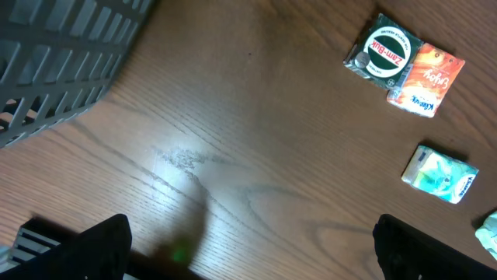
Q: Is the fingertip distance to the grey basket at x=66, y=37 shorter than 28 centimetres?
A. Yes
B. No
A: A.
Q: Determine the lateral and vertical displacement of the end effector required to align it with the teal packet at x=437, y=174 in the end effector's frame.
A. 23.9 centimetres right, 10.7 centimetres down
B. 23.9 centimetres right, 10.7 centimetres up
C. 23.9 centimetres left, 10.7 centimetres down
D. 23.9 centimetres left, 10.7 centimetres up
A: A.
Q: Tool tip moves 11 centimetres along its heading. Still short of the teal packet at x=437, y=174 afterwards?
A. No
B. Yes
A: B.
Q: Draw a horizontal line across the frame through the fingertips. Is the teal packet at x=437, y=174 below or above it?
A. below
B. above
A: B.
